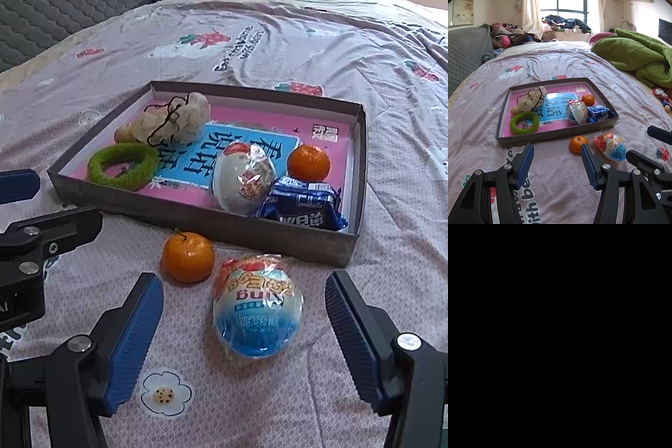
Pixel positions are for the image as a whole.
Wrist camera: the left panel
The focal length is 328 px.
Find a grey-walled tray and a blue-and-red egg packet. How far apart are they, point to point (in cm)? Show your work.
Grey-walled tray: pixel (197, 218), depth ≈ 25.8 cm
Blue-and-red egg packet: pixel (258, 306), depth ≈ 16.9 cm
Offset across the image ≈ 6.1 cm
Depth offset = 25.8 - 16.9 = 8.9 cm
Distance = √(offset across the image² + depth offset²) = √(6.1² + 8.9²) = 10.8 cm
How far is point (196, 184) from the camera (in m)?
0.315
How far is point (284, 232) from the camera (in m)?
0.240
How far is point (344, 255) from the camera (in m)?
0.239
